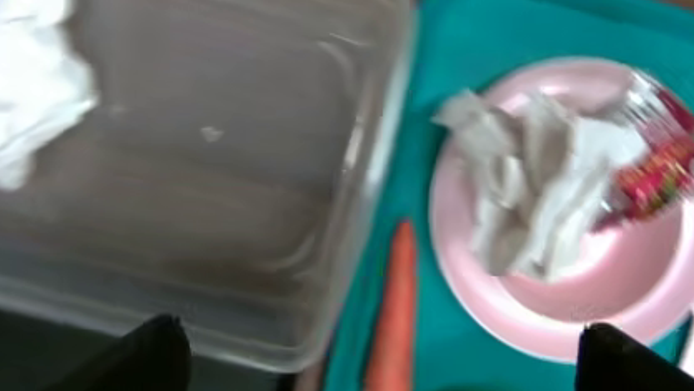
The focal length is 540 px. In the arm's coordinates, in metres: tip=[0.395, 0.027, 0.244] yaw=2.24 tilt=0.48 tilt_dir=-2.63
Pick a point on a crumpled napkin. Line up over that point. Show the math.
Crumpled napkin: pixel (2, 69)
Where the gripper would land: (351, 211)
Offset right in the picture ~ -0.190 m
Offset up in the picture ~ 0.079 m
Picture right, in the arm's axes = (cos(yaw), sin(yaw)) = (cos(2.24), sin(2.24)) = (-0.620, 0.784)
Picture up, in the arm's axes = (-sin(yaw), cos(yaw)) = (-0.784, -0.620)
Move = offset right * picture right + offset up * picture up = -0.190 * (-0.620, 0.784) + 0.079 * (-0.784, -0.620) = (0.056, -0.198) m
Target = tip + move = (0.395, 0.027) + (0.056, -0.198) = (0.451, -0.171) m
Distance to move = sqrt(0.056**2 + (-0.198)**2) = 0.206 m
Lined up already (within 0.02 m)? 0.206 >= 0.02, so no
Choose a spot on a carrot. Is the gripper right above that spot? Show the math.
Carrot: pixel (386, 325)
Where the gripper would land: (351, 211)
Offset right in the picture ~ 0.021 m
Offset up in the picture ~ -0.068 m
Picture right, in the arm's axes = (cos(yaw), sin(yaw)) = (cos(2.24), sin(2.24)) = (-0.620, 0.784)
Picture up, in the arm's axes = (-sin(yaw), cos(yaw)) = (-0.784, -0.620)
Move = offset right * picture right + offset up * picture up = 0.021 * (-0.620, 0.784) + (-0.068) * (-0.784, -0.620) = (0.040, 0.059) m
Target = tip + move = (0.395, 0.027) + (0.040, 0.059) = (0.435, 0.086) m
Distance to move = sqrt(0.040**2 + 0.059**2) = 0.071 m
Lined up (within 0.02 m)? 0.071 >= 0.02, so no
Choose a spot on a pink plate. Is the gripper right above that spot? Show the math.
Pink plate: pixel (599, 290)
Where the gripper would land: (351, 211)
Offset right in the picture ~ 0.151 m
Offset up in the picture ~ -0.047 m
Picture right, in the arm's axes = (cos(yaw), sin(yaw)) = (cos(2.24), sin(2.24)) = (-0.620, 0.784)
Picture up, in the arm's axes = (-sin(yaw), cos(yaw)) = (-0.784, -0.620)
Move = offset right * picture right + offset up * picture up = 0.151 * (-0.620, 0.784) + (-0.047) * (-0.784, -0.620) = (-0.057, 0.148) m
Target = tip + move = (0.395, 0.027) + (-0.057, 0.148) = (0.338, 0.175) m
Distance to move = sqrt((-0.057)**2 + 0.148**2) = 0.159 m
Lined up (within 0.02 m)? 0.159 >= 0.02, so no
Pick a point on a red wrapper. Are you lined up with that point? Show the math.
Red wrapper: pixel (666, 167)
Where the gripper would land: (351, 211)
Offset right in the picture ~ 0.157 m
Offset up in the picture ~ 0.029 m
Picture right, in the arm's axes = (cos(yaw), sin(yaw)) = (cos(2.24), sin(2.24)) = (-0.620, 0.784)
Picture up, in the arm's axes = (-sin(yaw), cos(yaw)) = (-0.784, -0.620)
Move = offset right * picture right + offset up * picture up = 0.157 * (-0.620, 0.784) + 0.029 * (-0.784, -0.620) = (-0.120, 0.105) m
Target = tip + move = (0.395, 0.027) + (-0.120, 0.105) = (0.275, 0.132) m
Distance to move = sqrt((-0.120)**2 + 0.105**2) = 0.159 m
Lined up (within 0.02 m)? 0.159 >= 0.02, so no
